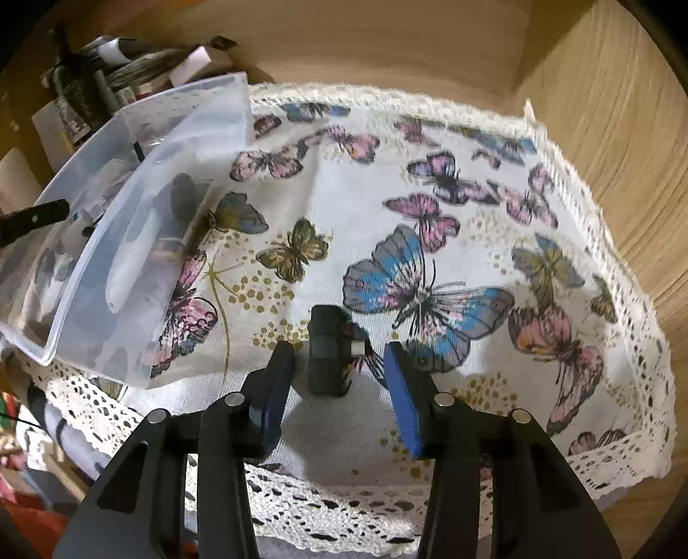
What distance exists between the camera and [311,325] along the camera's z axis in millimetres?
129

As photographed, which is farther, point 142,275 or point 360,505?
point 142,275

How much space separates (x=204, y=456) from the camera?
2.00 inches

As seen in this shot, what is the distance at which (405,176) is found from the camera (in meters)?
0.196

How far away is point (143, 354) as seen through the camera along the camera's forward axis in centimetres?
11.9

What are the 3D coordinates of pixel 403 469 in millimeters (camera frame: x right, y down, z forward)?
(28, 78, 91)

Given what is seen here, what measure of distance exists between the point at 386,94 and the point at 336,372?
0.309m

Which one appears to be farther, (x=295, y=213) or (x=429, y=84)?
(x=429, y=84)

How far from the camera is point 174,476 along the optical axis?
4.8 centimetres

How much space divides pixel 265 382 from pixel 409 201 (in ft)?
0.505

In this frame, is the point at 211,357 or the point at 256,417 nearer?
the point at 256,417

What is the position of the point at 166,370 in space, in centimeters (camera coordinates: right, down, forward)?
(-9.0, 4.5, 11.4)

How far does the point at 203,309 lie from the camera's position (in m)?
0.133

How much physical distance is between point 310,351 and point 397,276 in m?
0.063

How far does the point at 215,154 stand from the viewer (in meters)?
0.218

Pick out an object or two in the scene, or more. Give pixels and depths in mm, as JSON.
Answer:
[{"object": "cloth", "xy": [430, 207], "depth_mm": 176}, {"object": "bin", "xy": [142, 215], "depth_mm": 145}]

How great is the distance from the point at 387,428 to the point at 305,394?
4.0 cm

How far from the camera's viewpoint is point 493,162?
0.701 feet
